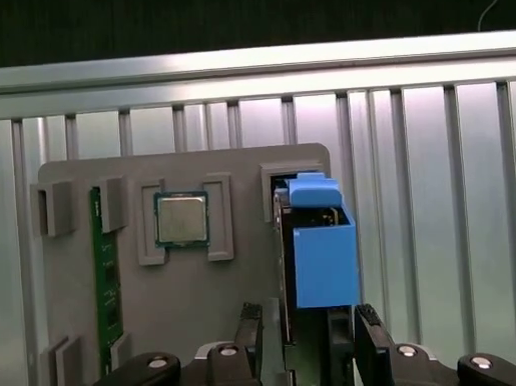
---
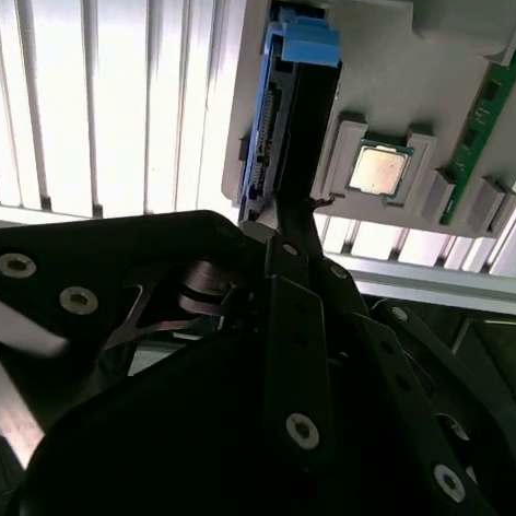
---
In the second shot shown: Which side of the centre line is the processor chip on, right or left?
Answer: right
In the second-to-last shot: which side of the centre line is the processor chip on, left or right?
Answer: left
